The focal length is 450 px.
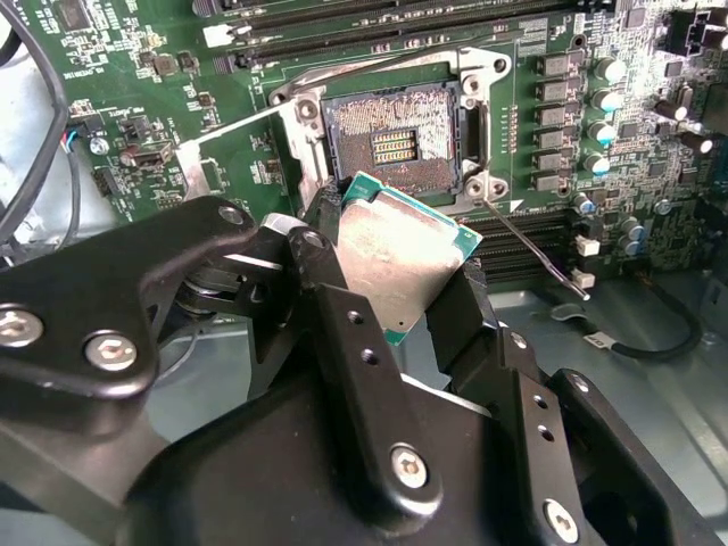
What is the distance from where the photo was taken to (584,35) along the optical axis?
0.181 meters

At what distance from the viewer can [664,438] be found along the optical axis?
17.3cm

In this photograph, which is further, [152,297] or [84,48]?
[84,48]

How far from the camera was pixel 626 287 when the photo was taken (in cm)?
24.2

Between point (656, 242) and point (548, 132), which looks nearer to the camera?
point (548, 132)

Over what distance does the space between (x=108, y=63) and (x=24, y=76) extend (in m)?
0.047

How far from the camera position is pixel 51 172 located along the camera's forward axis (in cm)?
22.9

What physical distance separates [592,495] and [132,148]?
0.696 ft

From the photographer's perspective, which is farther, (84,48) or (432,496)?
(84,48)

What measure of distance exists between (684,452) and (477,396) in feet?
0.389

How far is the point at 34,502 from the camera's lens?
54mm

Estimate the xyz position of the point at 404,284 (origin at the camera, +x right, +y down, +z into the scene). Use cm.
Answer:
(1.3, 0.5, 14.6)

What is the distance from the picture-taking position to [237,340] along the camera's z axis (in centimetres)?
25.5

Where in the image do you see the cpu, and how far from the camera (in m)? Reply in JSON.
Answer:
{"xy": [402, 251], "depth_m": 0.142}

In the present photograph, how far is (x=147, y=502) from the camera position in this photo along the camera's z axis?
5.3cm

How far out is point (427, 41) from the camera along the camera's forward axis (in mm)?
181

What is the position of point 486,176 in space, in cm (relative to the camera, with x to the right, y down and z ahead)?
(5.8, -4.4, 20.9)

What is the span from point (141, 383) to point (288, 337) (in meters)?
0.041
